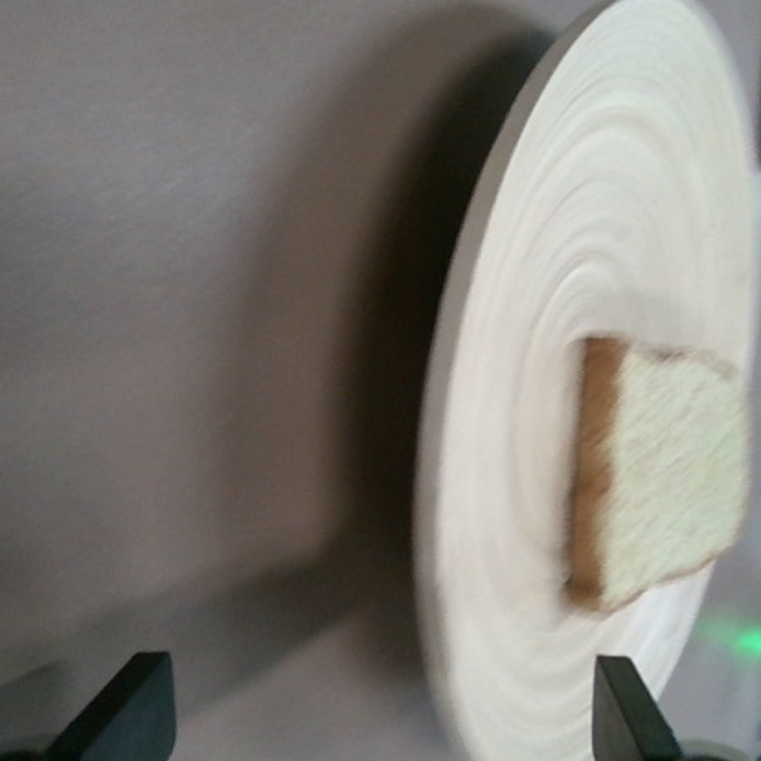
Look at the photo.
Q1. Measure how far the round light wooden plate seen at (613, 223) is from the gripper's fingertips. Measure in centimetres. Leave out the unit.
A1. 21.2

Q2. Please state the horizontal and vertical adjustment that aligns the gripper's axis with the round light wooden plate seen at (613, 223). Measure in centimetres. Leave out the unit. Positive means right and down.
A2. 8.5, -13.5

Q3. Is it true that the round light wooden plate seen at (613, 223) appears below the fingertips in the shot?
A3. no

